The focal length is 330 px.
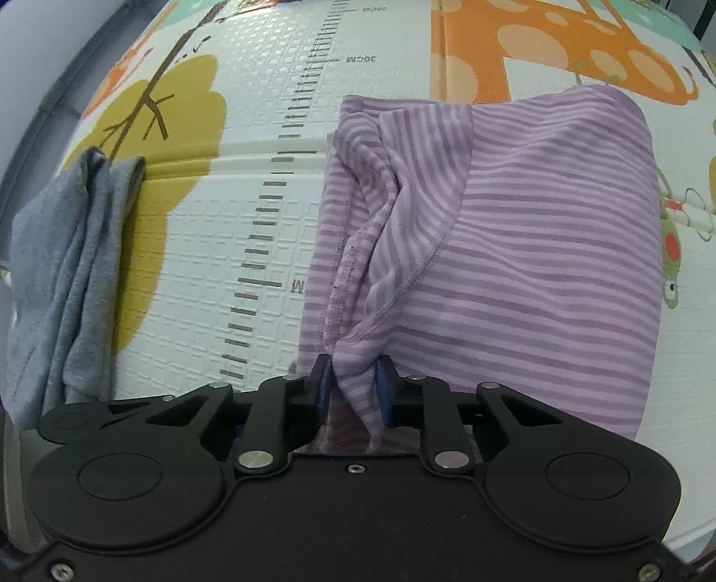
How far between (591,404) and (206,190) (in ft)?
0.98

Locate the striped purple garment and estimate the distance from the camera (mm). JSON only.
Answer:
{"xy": [537, 250], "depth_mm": 153}

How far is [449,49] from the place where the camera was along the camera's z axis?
0.25m

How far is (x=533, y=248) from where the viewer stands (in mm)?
154

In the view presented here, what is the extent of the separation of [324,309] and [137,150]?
0.982ft

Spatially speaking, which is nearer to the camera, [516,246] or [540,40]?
[516,246]

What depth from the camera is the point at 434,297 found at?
15.0cm

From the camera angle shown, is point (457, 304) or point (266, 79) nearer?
point (457, 304)

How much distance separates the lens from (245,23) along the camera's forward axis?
1.052ft

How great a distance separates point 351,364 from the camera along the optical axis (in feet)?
0.45

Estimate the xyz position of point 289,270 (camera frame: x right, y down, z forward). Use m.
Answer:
(-0.045, -0.008, 0.214)

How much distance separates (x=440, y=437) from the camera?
64 millimetres

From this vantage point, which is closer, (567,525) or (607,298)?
(567,525)

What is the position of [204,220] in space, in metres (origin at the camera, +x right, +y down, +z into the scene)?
(-0.119, -0.048, 0.237)

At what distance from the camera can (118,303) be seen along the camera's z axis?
0.23 metres

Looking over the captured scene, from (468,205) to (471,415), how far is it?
0.12 meters

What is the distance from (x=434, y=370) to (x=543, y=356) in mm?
53

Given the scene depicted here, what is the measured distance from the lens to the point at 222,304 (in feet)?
0.71
